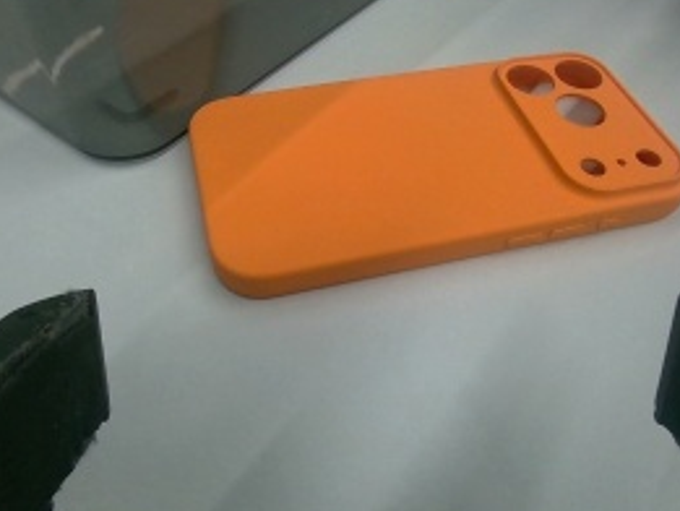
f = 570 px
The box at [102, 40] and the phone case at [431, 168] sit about 4.0 inches from each other.
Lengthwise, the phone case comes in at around 5.9 inches.
